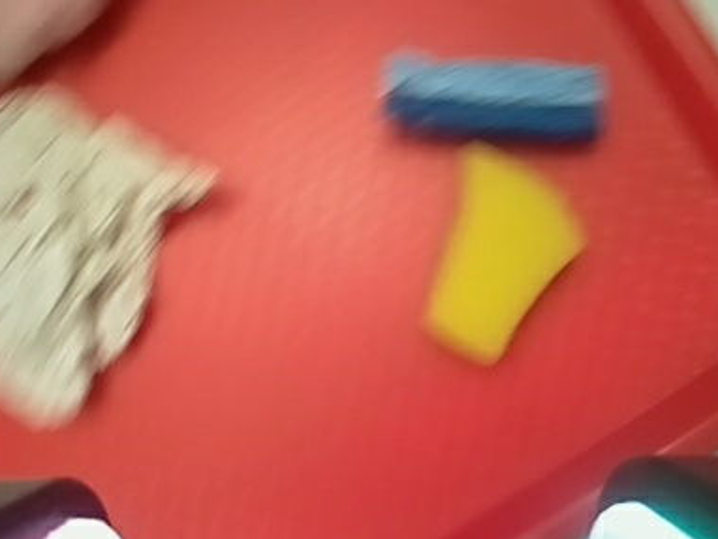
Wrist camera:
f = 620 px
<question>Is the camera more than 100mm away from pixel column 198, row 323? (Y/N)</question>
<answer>Y.</answer>
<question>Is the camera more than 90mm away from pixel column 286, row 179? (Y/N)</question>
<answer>Y.</answer>
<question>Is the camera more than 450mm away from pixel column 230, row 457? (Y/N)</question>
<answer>N.</answer>
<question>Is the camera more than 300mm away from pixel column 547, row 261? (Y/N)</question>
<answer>N.</answer>
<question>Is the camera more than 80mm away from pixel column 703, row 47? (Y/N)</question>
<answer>Y.</answer>
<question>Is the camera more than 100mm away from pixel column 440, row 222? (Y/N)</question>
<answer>Y.</answer>
